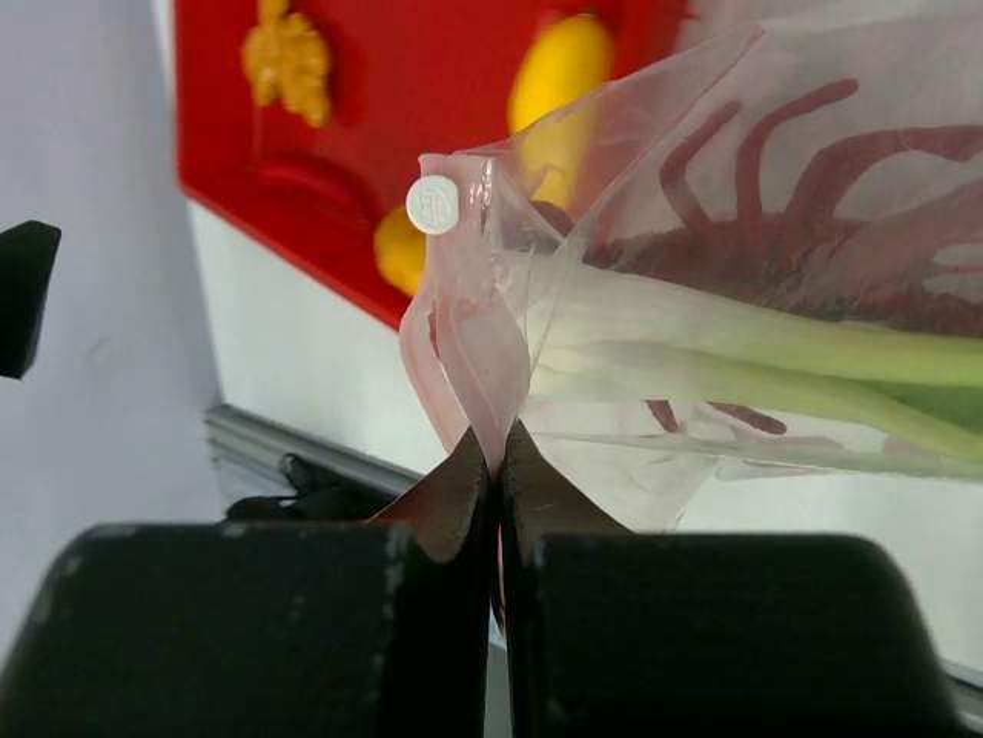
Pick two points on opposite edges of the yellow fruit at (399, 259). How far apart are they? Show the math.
Real size ≈ 6.3 cm
Opposite edges: (399, 206), (399, 289)
Apparent size = 289 - 206 = 83 px
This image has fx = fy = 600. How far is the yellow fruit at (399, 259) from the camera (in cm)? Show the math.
Depth = focal length · real size / apparent size = 600 · 6.3 / 83 = 45.5 cm
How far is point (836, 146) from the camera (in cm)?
28.5
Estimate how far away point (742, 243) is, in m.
0.304
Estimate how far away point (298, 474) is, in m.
0.686
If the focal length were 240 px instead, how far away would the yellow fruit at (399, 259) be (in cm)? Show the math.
Depth = focal length · real size / apparent size = 240 · 6.3 / 83 = 18.2 cm
